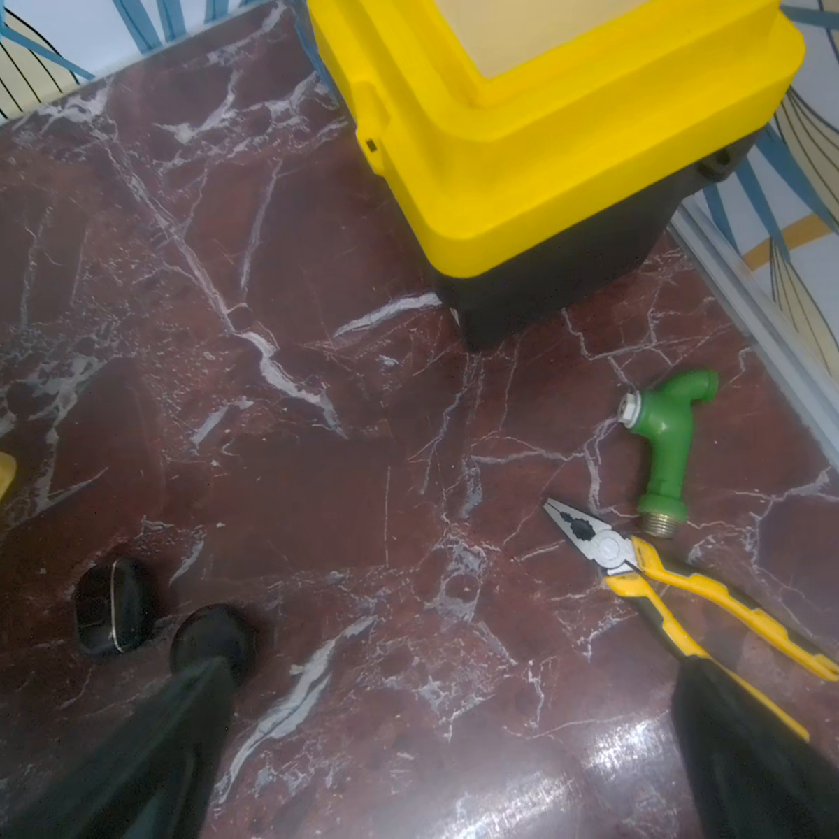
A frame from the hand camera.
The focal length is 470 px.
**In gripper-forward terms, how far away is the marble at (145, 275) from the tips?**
Roughly 32 centimeters

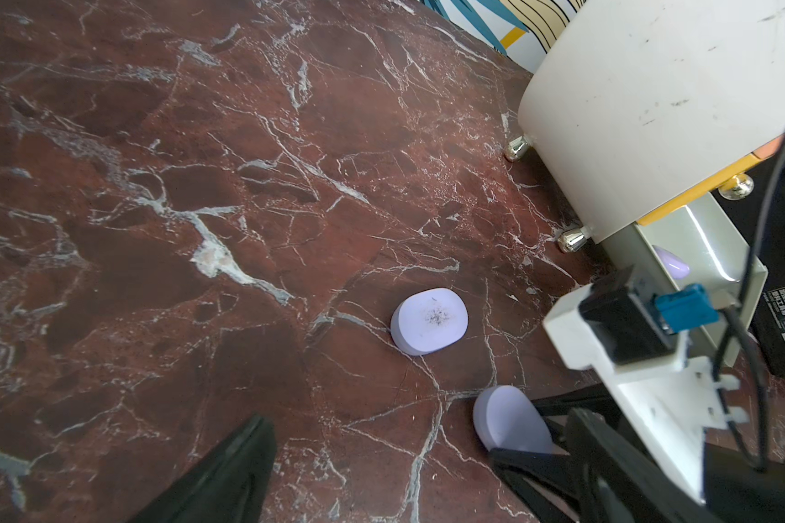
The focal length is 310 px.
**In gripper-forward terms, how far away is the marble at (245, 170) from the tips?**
Roughly 18 centimeters

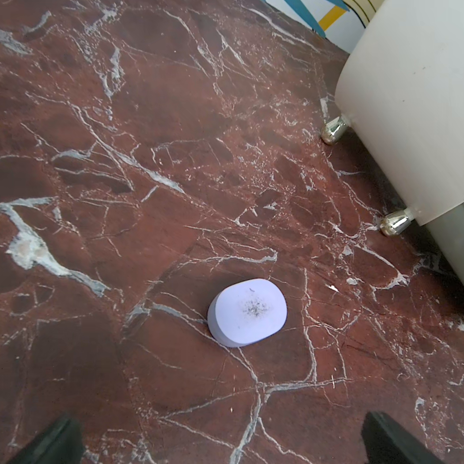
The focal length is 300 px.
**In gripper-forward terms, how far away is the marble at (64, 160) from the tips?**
Roughly 17 centimeters

